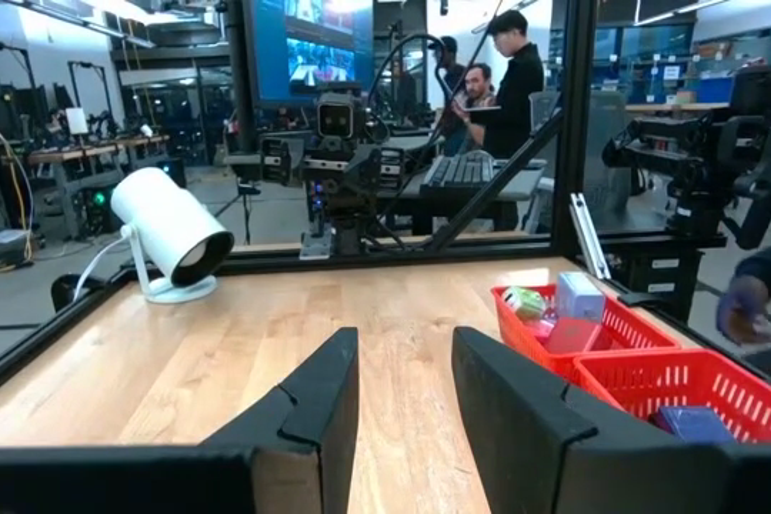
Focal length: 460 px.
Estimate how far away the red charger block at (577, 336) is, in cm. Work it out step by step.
Real size ≈ 4.3 cm
Opposite edges: (550, 336), (600, 336)
Size in the image = 600 - 550 = 50 px
Distance = focal length · real size / size in the image = 460 · 4.3 / 50 = 39.6 cm
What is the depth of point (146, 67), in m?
4.973
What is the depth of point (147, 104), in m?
5.029
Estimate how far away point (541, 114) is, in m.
1.824
